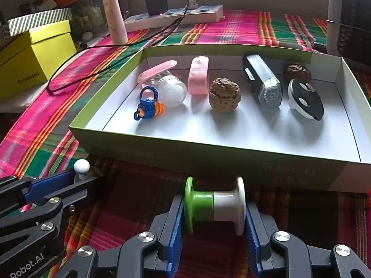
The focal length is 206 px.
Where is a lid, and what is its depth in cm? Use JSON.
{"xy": [296, 171], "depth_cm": 11.3}
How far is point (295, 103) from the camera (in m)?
0.156
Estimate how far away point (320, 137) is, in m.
0.156
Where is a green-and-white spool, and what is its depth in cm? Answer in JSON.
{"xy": [215, 205], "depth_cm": 9.9}
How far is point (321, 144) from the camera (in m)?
0.151
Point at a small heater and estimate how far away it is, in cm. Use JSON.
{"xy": [367, 25], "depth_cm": 17.0}
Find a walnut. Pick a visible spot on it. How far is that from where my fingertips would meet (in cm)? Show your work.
Where the fingertips would meet: pixel (212, 202), depth ≈ 12.9 cm
Walnut: pixel (224, 95), depth ≈ 16.5 cm
Forward = object depth - fingertip depth = 16.5 - 12.9 = 3.6 cm
Right of the fingertips ≈ 1.0 cm
Down from the fingertips ≈ -7.8 cm
Total distance = √(forward² + right² + down²) = √(3.6² + 1.0² + (-7.8)²) = 8.6 cm
